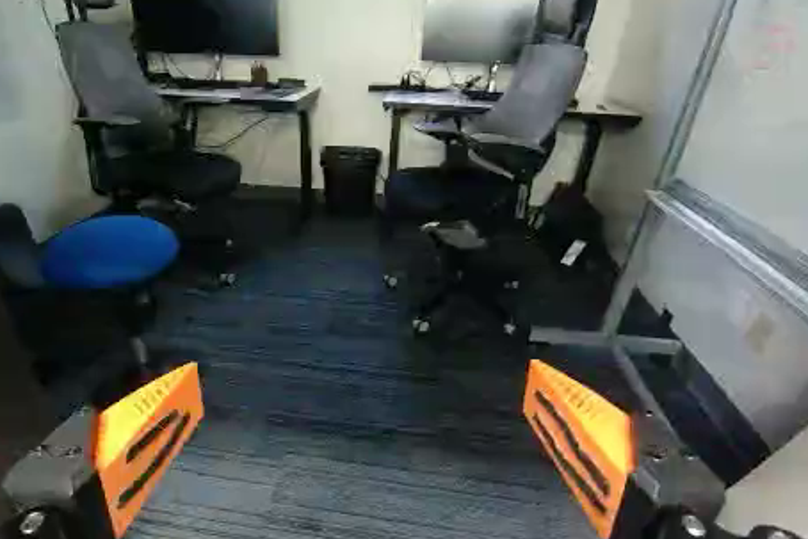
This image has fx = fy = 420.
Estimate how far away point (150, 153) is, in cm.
192.4
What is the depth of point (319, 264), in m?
2.17
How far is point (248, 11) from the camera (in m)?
2.27
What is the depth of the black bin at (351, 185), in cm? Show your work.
Physical size ≈ 42.4 cm
Opposite edges: (351, 146), (351, 216)
Apparent size = 216 - 146 = 70 px
Distance from the camera = focal length · physical size / apparent size = 420 · 42.4 / 70 = 254.4 cm
